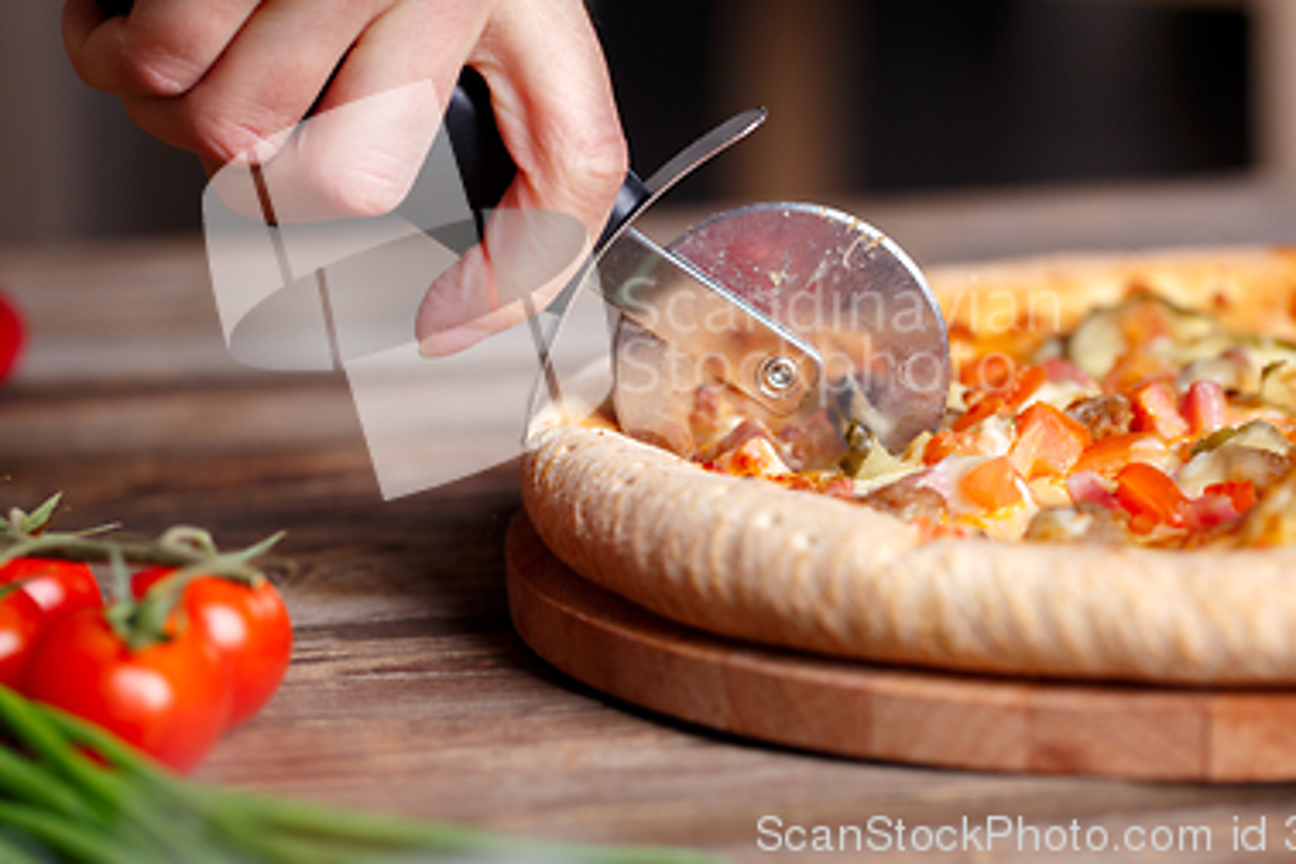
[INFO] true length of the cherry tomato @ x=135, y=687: 3.2 cm.
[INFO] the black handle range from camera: 44.3 cm.
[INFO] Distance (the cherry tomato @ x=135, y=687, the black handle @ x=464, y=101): 12.8 cm.
